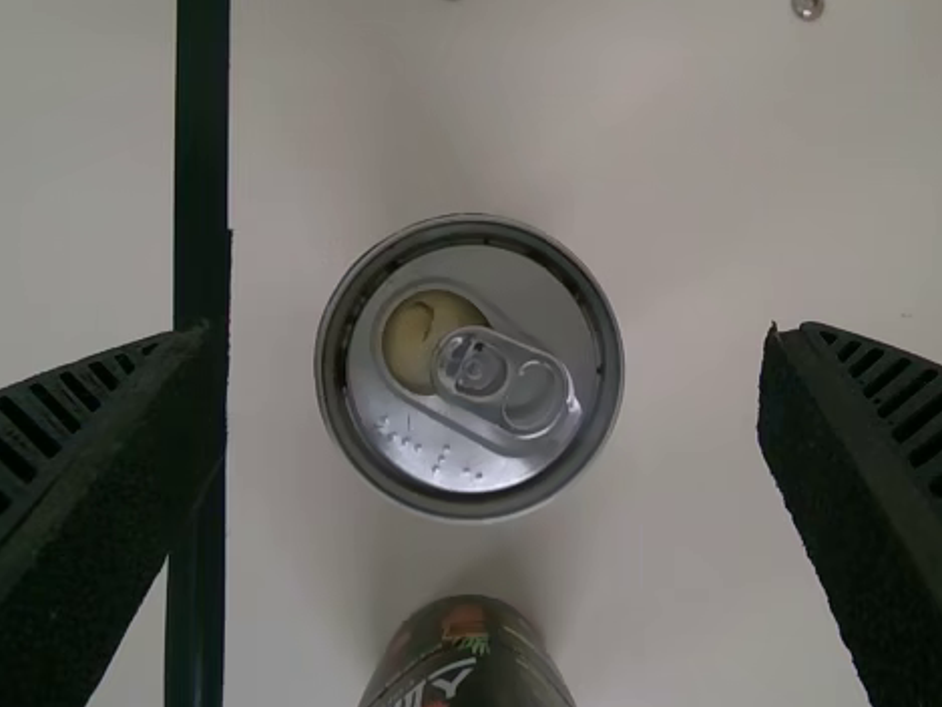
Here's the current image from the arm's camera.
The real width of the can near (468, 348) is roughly 5.5 centimetres.
